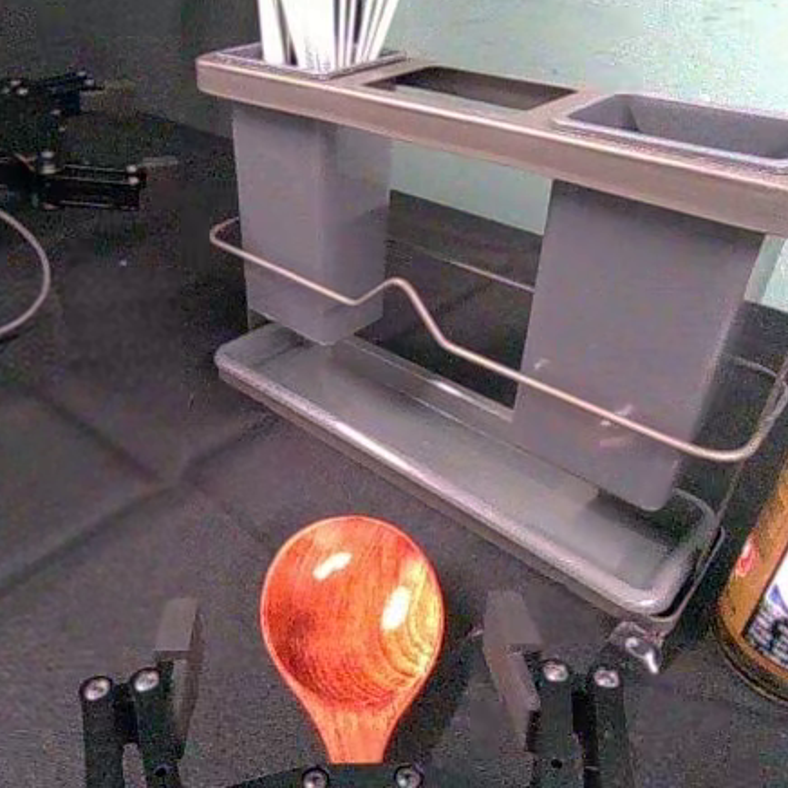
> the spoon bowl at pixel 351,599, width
5.7 cm
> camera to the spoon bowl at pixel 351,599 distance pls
24.4 cm
